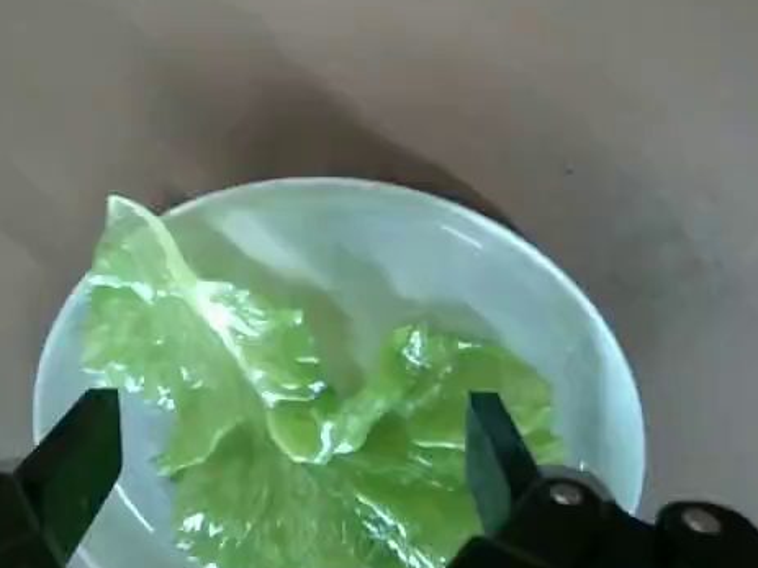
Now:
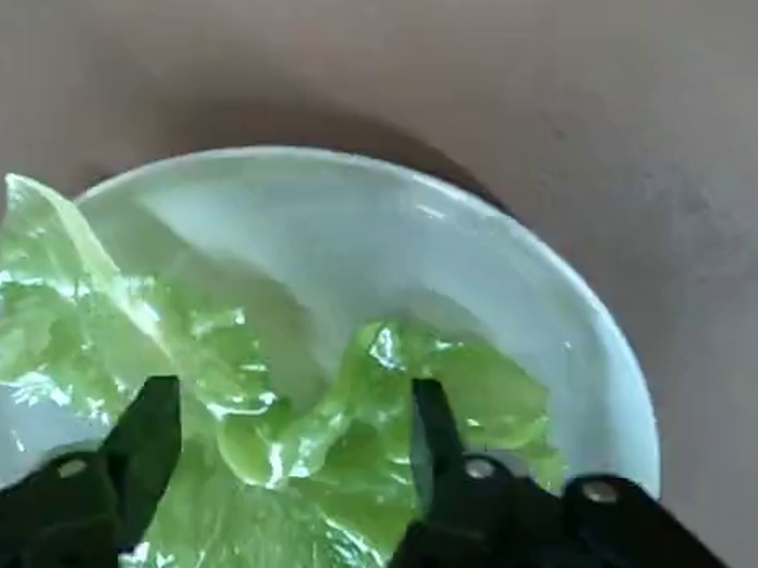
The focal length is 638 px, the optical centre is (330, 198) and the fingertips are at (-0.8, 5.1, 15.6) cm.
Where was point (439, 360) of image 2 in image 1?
[460, 360]
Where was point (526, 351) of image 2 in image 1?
[532, 352]
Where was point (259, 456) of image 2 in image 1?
[309, 435]
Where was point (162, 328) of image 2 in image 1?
[232, 326]
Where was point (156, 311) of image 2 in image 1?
[229, 312]
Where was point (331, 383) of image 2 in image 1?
[366, 377]
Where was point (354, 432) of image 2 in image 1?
[385, 419]
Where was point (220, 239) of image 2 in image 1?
[277, 253]
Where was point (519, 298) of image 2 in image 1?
[528, 308]
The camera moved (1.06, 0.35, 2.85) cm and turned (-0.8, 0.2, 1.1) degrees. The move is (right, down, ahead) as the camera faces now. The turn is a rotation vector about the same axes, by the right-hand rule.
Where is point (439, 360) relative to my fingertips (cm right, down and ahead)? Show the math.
Match in image 1: (460, 360)
Lens distortion: small
Corrected for the turn = (460, 360) rotated by (0.8, -0.2, -1.1) degrees = (460, 348)
Disparity in x = 460 - 439 = 21 px
Pixels from centre = 460 - 330 = 130 px
Depth = (focal length × move right - pixels from centre × move ahead) / disparity = (638 × 1.06 - 130 × 2.85) / 21 = (676.28 - 370.5) / 21 = 305.78 / 21 = 14.6 cm
Right of the camera = (x - centre x) × depth / focal length = (439 - 330) × 14.6 / 638 = 2.5 cm
Down from the camera = (y - centre y) × depth / focal length = (360 - 198) × 14.6 / 638 = 3.7 cm
From the fingertips = (right, down, depth) - fingertips = (2.5, 3.7, 14.6) - (-0.8, 5.1, 15.6) = (3.3, -1.4, -1.0) cm
Between the fingers? maybe
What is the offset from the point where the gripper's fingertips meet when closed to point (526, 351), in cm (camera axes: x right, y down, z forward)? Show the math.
Match in image 1: (532, 352)
Lens distortion: small
Corrected for the turn = (532, 352) rotated by (0.8, -0.2, -1.1) degrees = (532, 339)
Disparity in y = 339 - 351 = -12 px
Pixels from centre = 339 - 198 = 141 px
Depth = (focal length × move down - pixels from centre × move ahead) / disparity = (638 × 0.35 - 141 × 2.85) / (-12) = (223.3 - 401.85) / (-12) = -178.55 / (-12) = 14.9 cm
Right of the camera = (x - centre x) × depth / focal length = (526 - 330) × 14.9 / 638 = 4.6 cm
Down from the camera = (y - centre y) × depth / focal length = (351 - 198) × 14.9 / 638 = 3.6 cm
From the fingertips = (right, down, depth) - fingertips = (4.6, 3.6, 14.9) - (-0.8, 5.1, 15.6) = (5.4, -1.5, -0.7) cm
Between the fingers? no
